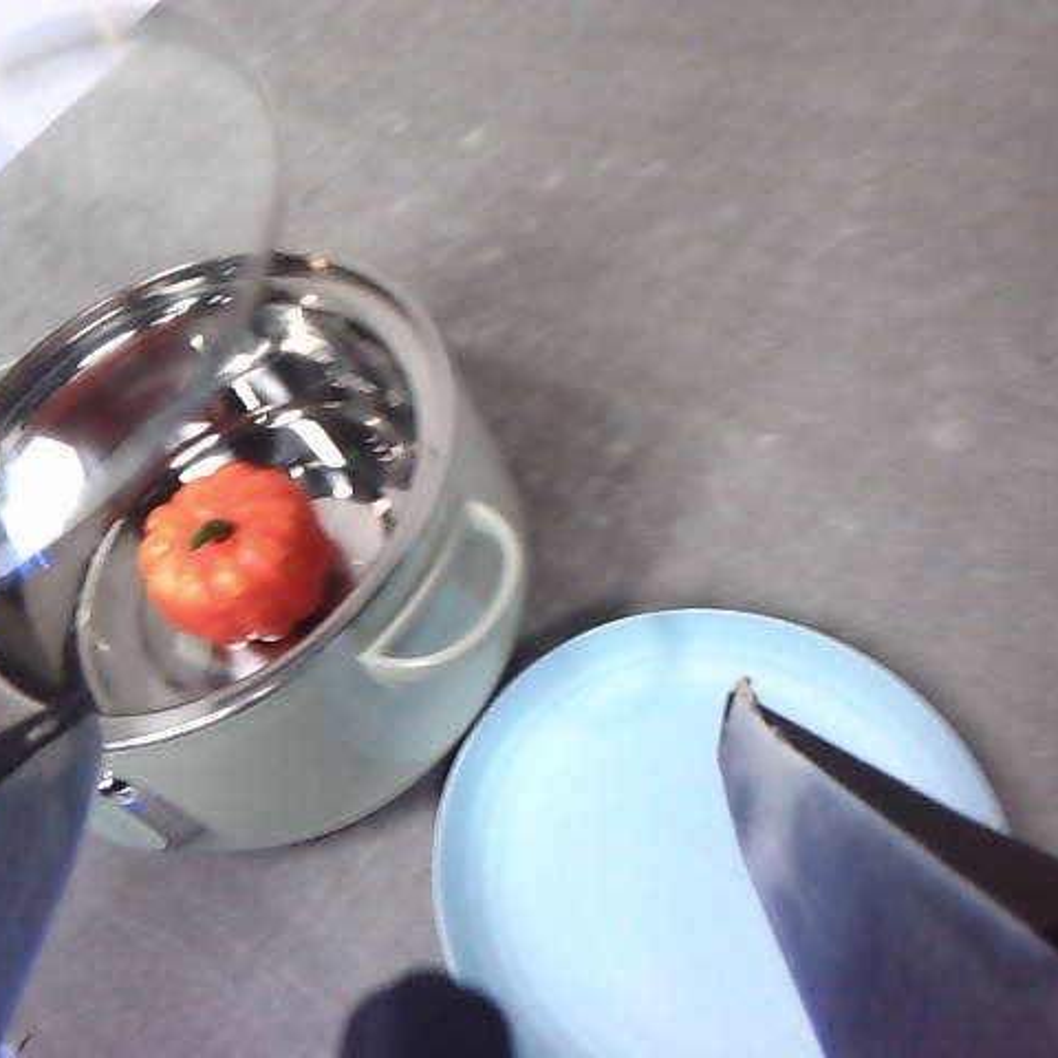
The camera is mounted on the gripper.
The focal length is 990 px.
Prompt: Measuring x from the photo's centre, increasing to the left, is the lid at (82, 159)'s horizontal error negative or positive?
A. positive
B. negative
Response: A.

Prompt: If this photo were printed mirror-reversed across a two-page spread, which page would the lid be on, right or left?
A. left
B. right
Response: B.

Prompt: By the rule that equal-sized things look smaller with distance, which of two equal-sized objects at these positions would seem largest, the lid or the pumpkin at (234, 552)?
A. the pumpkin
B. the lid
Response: A.

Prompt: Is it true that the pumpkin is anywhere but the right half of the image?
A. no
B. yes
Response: B.

